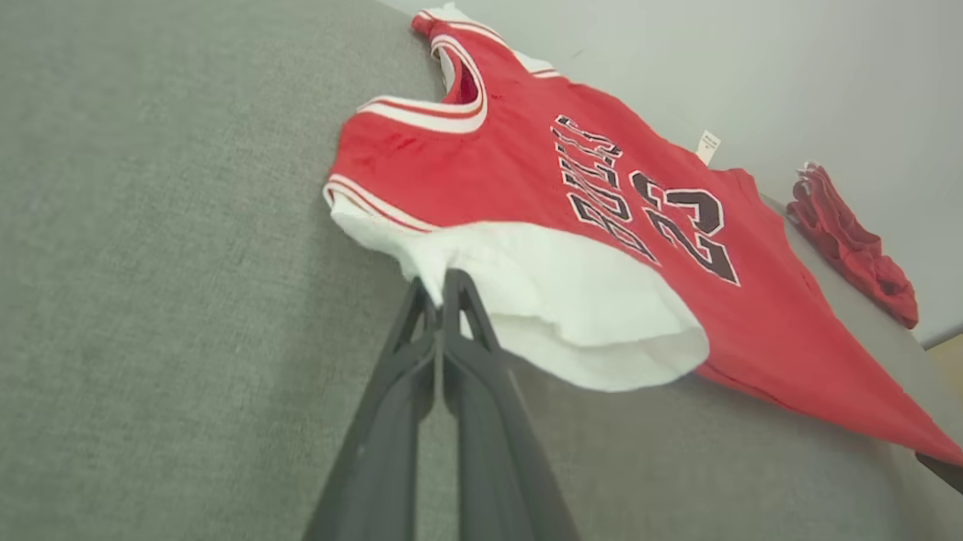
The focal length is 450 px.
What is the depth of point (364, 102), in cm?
26.1
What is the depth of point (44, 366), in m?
0.13
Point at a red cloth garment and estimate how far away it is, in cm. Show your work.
Pixel: (842, 240)
Edge pixels: (797, 181), (914, 325)
Size in the image = √((914 − 797)² + (325 − 181)²) = 186 px
Actual size ≈ 20.6 cm
Distance from the camera = focal length × actual size ÷ size in the image = 450 × 20.6 ÷ 186 = 49.8 cm
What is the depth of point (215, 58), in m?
0.23
